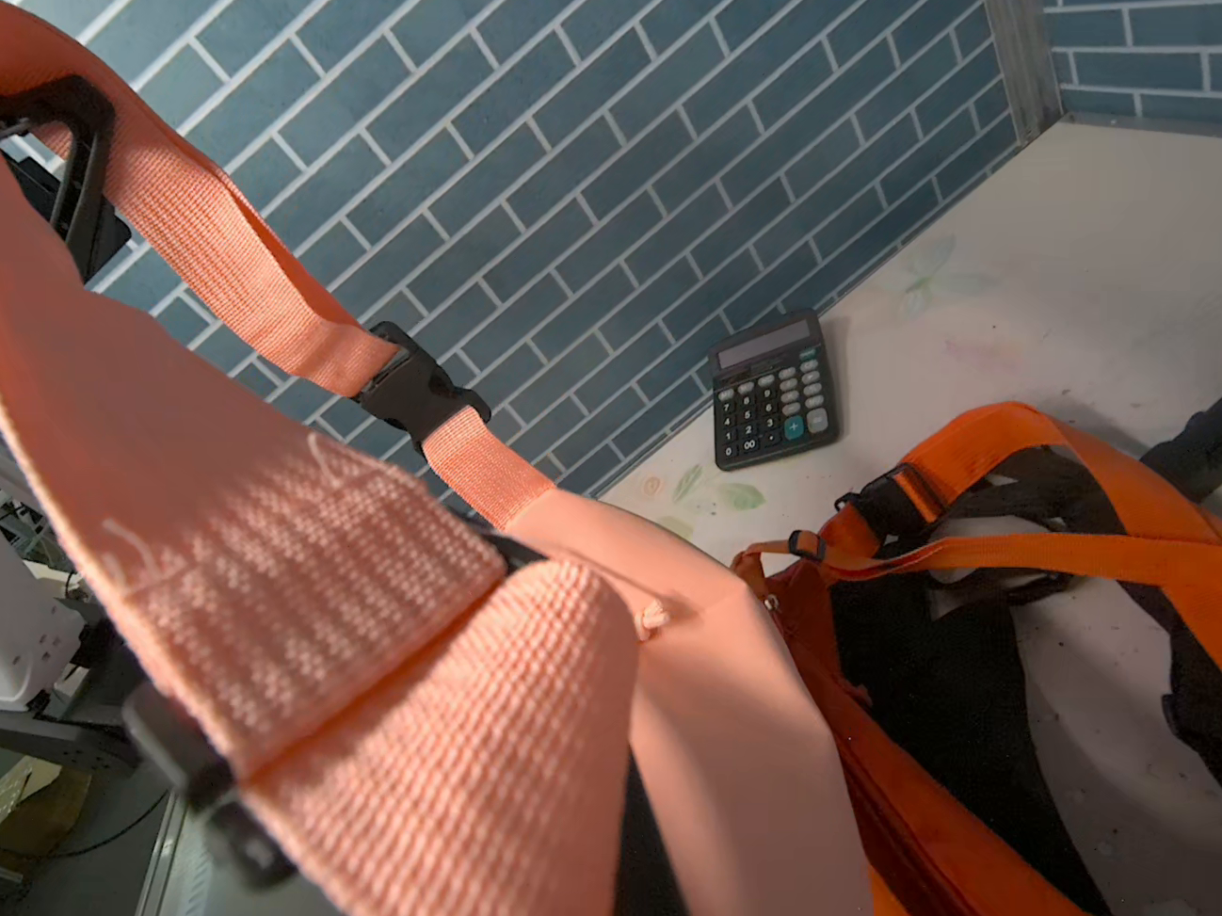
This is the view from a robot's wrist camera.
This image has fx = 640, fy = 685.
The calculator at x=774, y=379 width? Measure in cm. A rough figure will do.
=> 12 centimetres
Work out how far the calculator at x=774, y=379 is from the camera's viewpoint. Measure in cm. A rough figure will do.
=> 62 centimetres
